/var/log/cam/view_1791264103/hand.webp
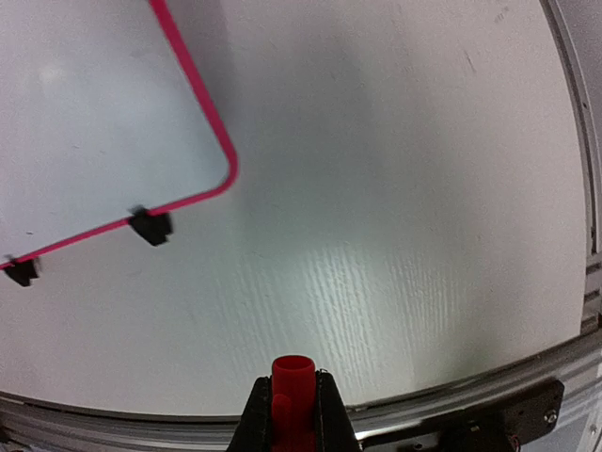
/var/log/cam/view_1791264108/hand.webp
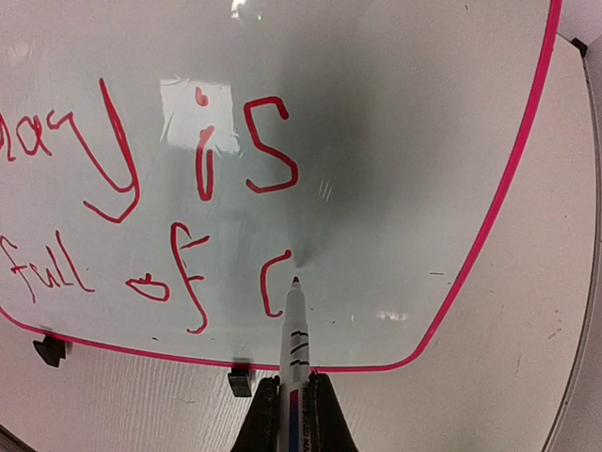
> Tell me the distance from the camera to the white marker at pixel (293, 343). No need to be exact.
11 cm
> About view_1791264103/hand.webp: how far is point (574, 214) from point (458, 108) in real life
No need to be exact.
14 cm
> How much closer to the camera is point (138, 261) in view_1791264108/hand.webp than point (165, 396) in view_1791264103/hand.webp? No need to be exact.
10 cm
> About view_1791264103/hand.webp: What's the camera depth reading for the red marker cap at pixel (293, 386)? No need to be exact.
8 cm
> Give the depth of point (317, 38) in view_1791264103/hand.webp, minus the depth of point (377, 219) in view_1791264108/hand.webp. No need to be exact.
5 cm
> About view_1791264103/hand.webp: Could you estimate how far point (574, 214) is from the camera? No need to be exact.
20 cm
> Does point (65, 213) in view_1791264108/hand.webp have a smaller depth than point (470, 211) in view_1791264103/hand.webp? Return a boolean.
true
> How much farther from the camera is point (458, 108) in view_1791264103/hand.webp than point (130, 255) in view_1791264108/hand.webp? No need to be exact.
4 cm
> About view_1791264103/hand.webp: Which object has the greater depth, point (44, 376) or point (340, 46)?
point (44, 376)
